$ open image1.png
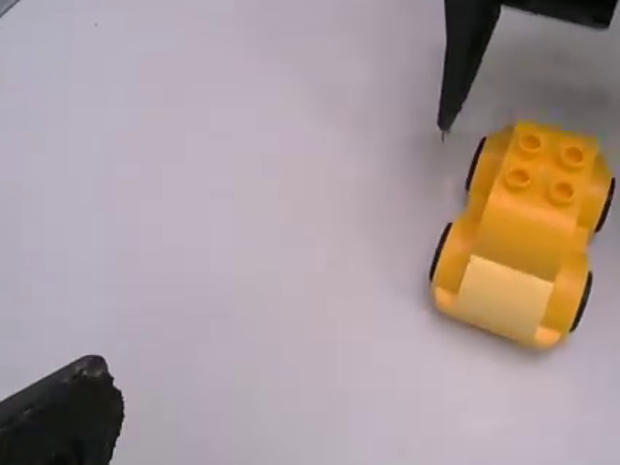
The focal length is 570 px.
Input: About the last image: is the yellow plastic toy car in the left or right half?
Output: right
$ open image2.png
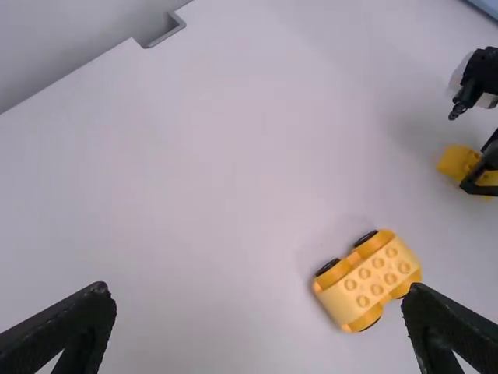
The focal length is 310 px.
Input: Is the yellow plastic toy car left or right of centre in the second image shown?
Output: right
